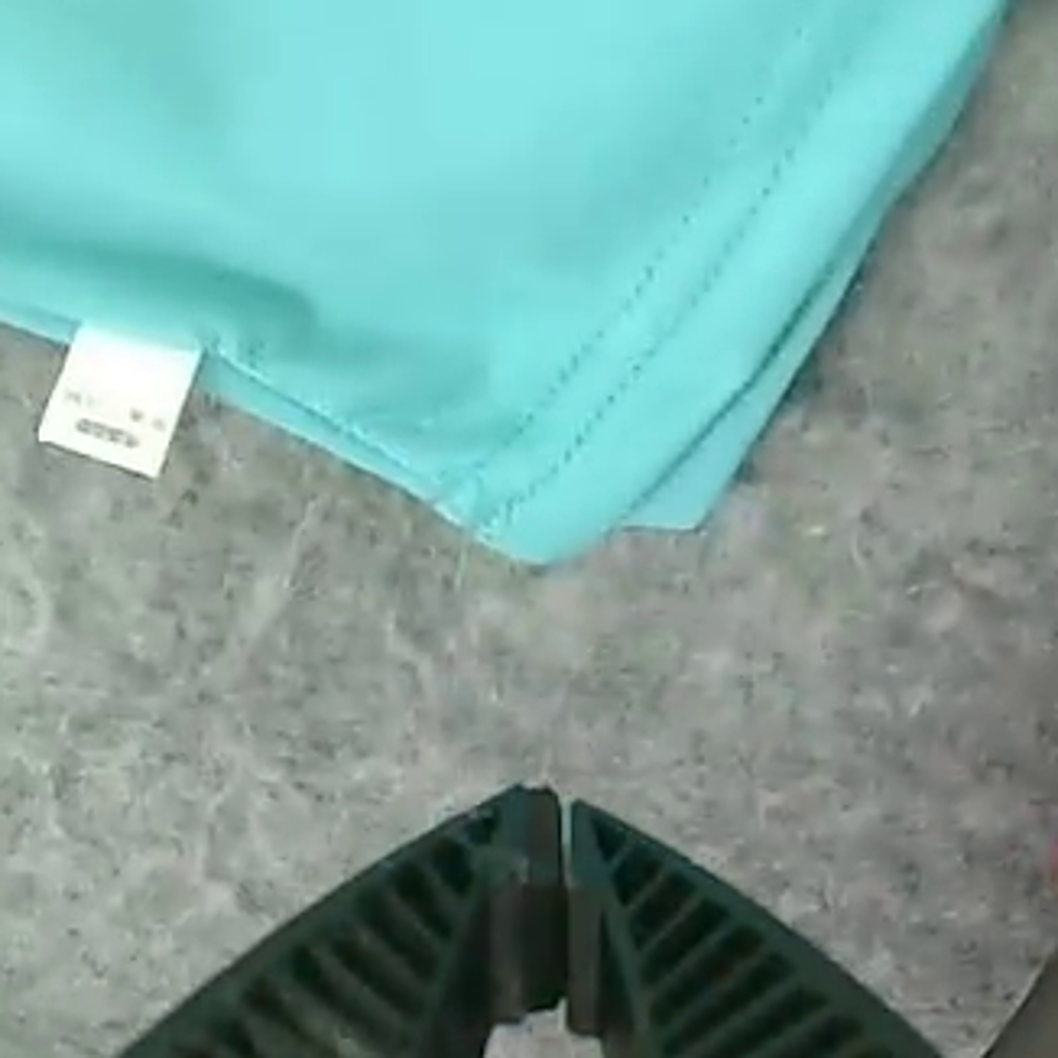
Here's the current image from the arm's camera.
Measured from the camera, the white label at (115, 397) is 19 centimetres away.
